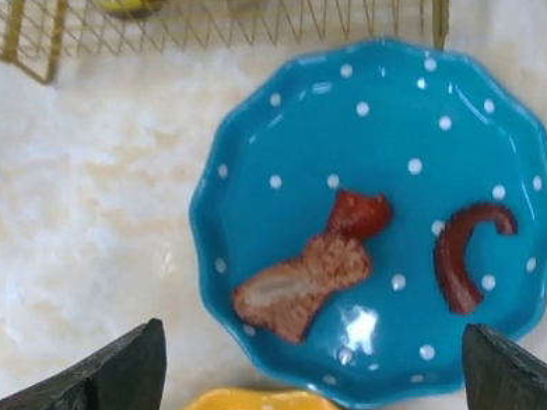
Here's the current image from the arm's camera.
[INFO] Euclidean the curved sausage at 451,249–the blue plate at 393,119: 0.084 metres
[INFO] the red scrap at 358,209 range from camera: 0.311 metres
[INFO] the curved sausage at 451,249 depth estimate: 0.298 metres
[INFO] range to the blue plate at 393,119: 0.339 metres
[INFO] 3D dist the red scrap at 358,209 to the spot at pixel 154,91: 0.163 metres
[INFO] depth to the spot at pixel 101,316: 0.369 metres
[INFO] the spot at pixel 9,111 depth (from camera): 0.422 metres
